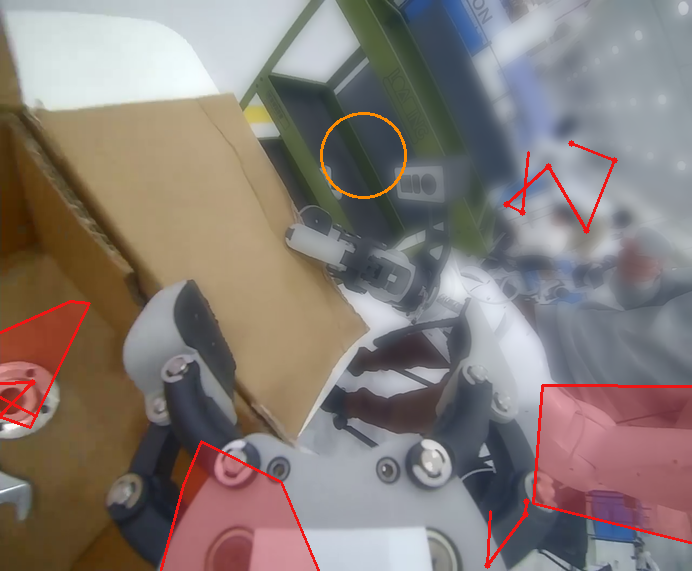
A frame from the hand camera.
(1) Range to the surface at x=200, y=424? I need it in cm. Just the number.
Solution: 6.6
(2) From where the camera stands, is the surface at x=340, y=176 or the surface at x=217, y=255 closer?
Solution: surface at x=217, y=255
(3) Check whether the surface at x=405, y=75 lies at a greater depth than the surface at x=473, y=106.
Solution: No
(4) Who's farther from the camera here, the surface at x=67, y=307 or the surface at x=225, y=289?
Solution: surface at x=67, y=307
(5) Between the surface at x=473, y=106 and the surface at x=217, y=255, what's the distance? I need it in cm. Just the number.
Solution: 113.1
